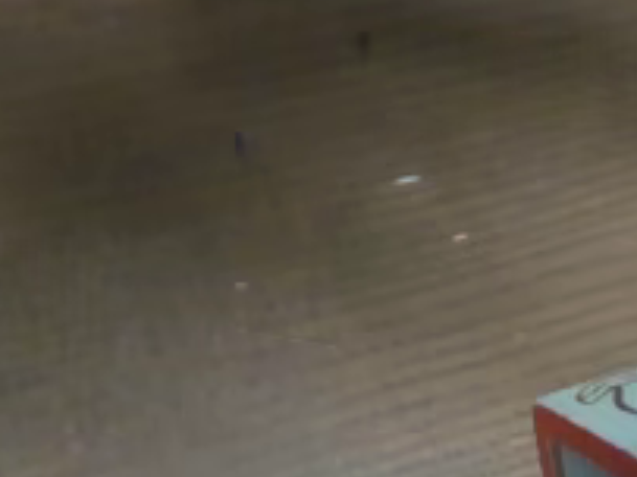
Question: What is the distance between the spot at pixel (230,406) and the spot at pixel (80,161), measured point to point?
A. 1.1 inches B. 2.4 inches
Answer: B

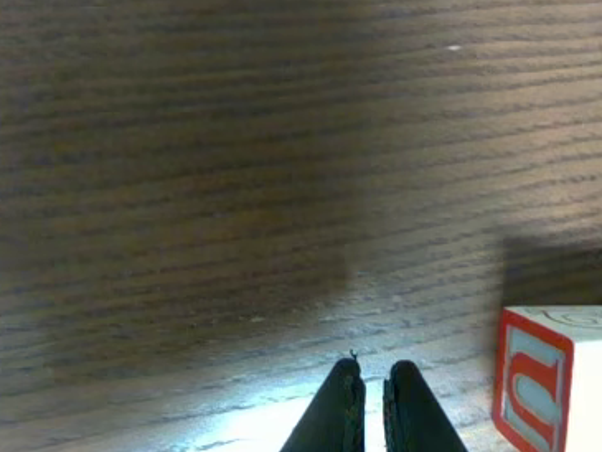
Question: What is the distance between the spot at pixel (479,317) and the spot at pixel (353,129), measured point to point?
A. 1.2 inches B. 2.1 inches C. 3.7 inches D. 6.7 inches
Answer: B

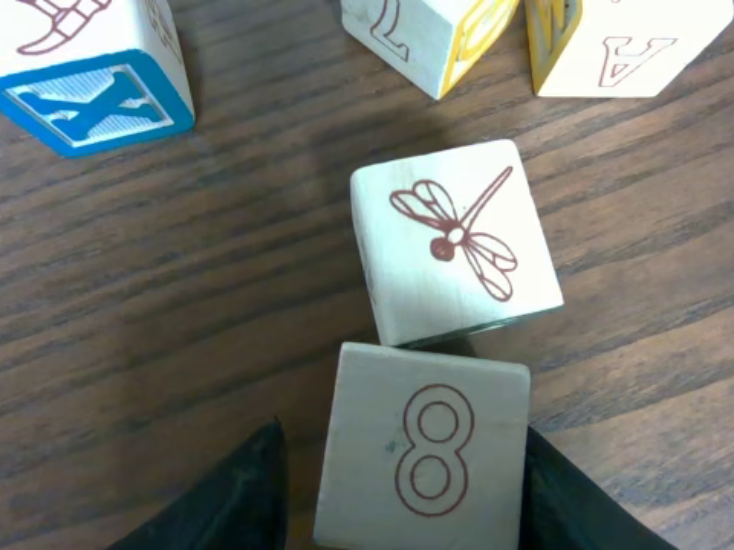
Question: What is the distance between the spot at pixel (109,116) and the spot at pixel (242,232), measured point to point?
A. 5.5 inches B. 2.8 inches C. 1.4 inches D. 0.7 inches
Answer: C

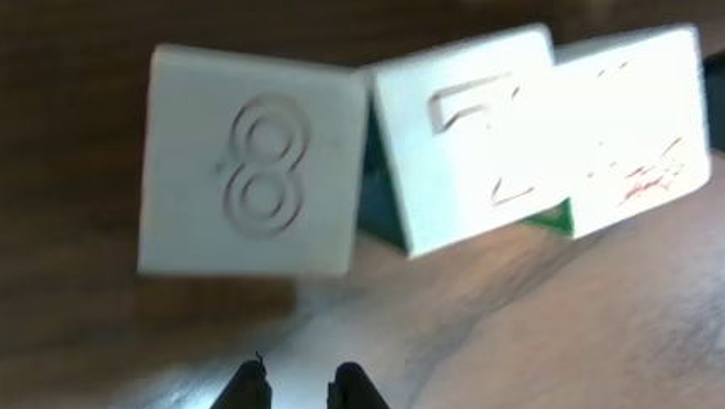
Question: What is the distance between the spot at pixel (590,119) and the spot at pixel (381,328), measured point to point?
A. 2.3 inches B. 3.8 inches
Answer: A

